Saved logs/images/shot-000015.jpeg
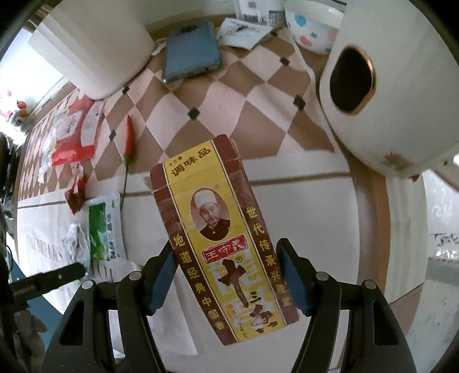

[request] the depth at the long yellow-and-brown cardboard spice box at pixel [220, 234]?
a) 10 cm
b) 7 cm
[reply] a) 10 cm
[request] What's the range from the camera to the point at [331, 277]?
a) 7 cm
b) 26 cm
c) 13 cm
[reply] a) 7 cm
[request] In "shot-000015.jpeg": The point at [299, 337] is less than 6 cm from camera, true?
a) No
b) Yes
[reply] a) No
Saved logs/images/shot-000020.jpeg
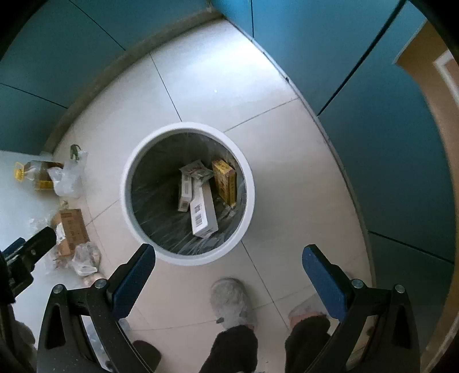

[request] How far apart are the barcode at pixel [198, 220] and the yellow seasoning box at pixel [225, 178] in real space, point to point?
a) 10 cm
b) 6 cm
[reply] a) 10 cm
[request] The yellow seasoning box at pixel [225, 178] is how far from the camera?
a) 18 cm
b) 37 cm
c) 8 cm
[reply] b) 37 cm
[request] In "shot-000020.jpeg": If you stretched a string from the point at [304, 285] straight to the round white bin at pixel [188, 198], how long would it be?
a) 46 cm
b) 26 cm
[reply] a) 46 cm
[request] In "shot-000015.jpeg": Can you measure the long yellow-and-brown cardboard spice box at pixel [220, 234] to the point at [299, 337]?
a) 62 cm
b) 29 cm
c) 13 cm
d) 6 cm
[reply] c) 13 cm
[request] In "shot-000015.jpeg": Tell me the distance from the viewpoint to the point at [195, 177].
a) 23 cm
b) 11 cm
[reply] b) 11 cm
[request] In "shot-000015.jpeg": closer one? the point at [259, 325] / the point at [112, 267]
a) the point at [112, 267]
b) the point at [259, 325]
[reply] b) the point at [259, 325]
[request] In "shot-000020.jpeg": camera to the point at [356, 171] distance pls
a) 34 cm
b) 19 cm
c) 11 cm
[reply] a) 34 cm
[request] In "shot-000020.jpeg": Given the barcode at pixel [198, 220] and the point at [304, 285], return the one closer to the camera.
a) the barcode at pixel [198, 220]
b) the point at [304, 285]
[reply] a) the barcode at pixel [198, 220]
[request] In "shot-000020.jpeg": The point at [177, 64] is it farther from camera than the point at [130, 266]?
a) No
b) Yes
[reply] b) Yes
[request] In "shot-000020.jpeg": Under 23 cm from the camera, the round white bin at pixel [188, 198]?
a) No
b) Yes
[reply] a) No
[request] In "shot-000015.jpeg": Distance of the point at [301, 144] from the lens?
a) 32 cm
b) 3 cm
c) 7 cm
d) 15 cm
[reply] d) 15 cm
